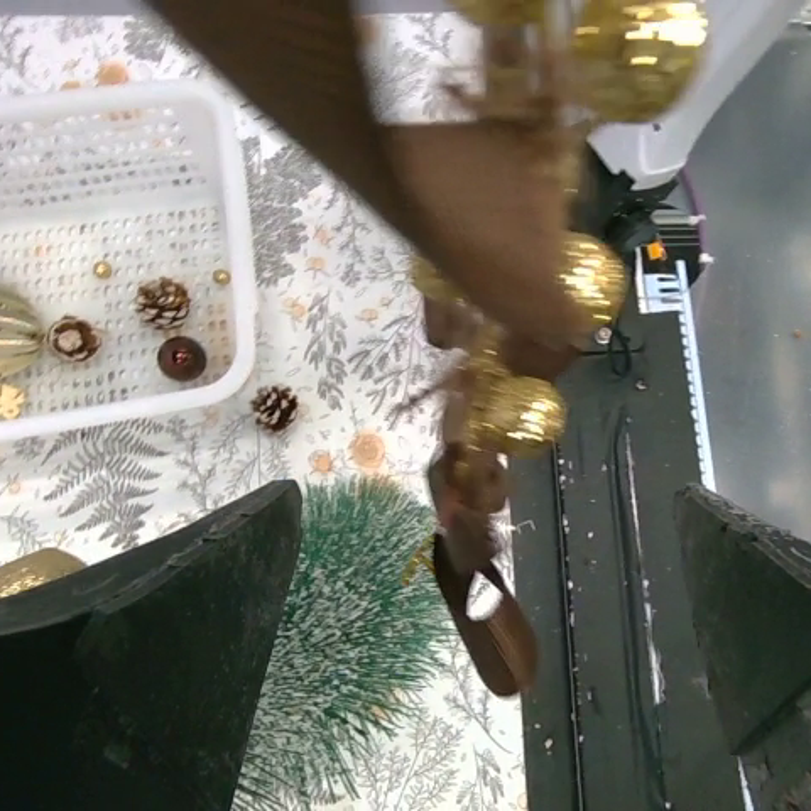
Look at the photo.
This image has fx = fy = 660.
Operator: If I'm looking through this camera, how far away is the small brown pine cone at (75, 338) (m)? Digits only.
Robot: 0.517
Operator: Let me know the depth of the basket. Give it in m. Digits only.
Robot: 0.566
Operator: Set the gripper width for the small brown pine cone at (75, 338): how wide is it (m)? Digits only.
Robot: 0.038
